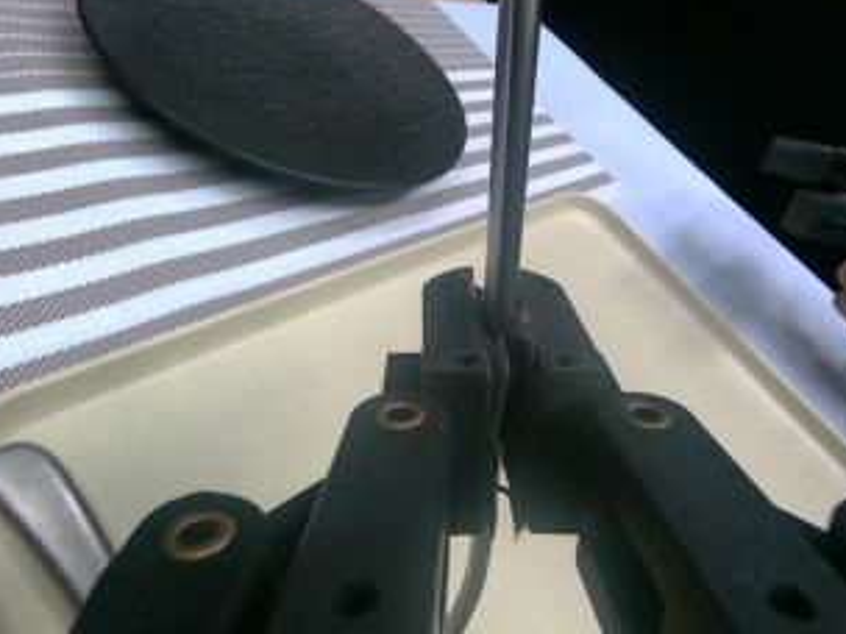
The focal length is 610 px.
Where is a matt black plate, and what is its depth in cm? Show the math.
Location: (246, 48)
Opposite edges: (78, 5), (464, 124)
Span in pixels = √((464 - 78)² + (124 - 5)²) = 404 px
True span ≈ 20.4 cm
Distance from the camera = focal length · true span / span in pixels = 610 · 20.4 / 404 = 30.8 cm
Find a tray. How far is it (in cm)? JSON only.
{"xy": [212, 410], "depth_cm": 20.3}
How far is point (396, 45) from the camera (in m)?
0.40
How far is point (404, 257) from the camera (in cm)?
28.1
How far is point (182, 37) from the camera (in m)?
0.31
